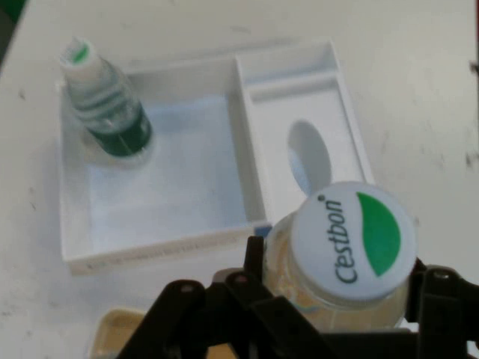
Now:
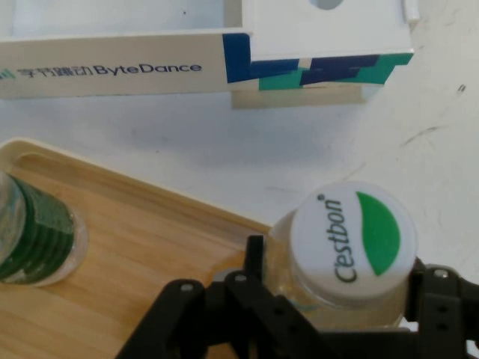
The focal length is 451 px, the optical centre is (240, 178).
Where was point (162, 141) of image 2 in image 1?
hidden
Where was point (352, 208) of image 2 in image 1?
moved
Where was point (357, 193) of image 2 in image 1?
moved
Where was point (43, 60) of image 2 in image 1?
[131, 255]
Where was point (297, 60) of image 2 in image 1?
hidden
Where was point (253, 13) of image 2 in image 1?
[271, 207]
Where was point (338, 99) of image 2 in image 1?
hidden
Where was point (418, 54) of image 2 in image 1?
hidden
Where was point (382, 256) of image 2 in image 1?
moved
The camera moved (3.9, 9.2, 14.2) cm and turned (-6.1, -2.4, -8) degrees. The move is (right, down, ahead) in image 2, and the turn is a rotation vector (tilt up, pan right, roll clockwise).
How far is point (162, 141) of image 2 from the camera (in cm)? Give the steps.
In image 1: hidden, so can't triangulate
Estimated depth ≈ 34.6 cm
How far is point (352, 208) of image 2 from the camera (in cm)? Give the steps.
In image 1: it moved, so can't triangulate
Estimated depth ≈ 14.8 cm
